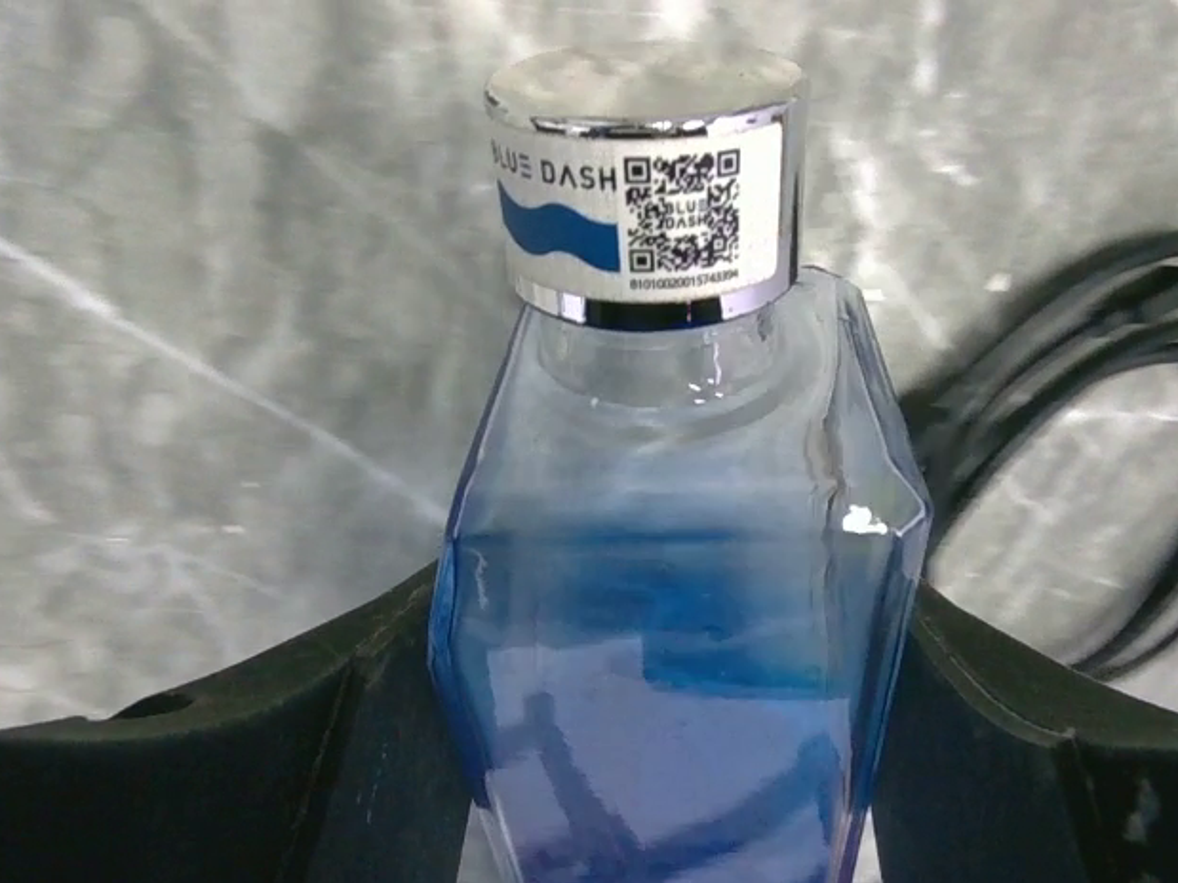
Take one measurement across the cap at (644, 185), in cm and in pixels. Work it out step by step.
True size ~ 3.1 cm
Edge pixels: (499, 185), (800, 185)
Size in the image = 800 - 499 = 301 px
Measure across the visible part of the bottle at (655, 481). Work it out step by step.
True size ~ 5.2 cm
Edge pixels: (466, 462), (928, 510)
Size in the image = sqrt((928 - 466)**2 + (510 - 462)**2) = 464 px
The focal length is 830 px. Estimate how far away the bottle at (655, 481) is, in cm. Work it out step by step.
Distance = focal length * true size / size in the image = 830 * 5.2 / 464 = 9.3 cm
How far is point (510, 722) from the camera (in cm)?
9.5
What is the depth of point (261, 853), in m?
0.07
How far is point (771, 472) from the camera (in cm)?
9.0
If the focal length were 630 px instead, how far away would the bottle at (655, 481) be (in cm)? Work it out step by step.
Distance = focal length * true size / size in the image = 630 * 5.2 / 464 = 7.1 cm
